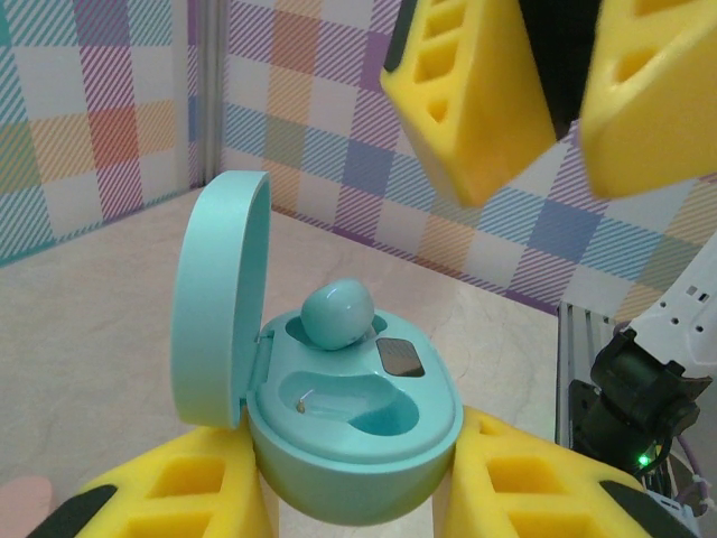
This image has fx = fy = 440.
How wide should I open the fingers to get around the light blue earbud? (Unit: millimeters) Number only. 16
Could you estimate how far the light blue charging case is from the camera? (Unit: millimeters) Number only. 66
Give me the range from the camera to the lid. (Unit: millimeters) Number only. 55
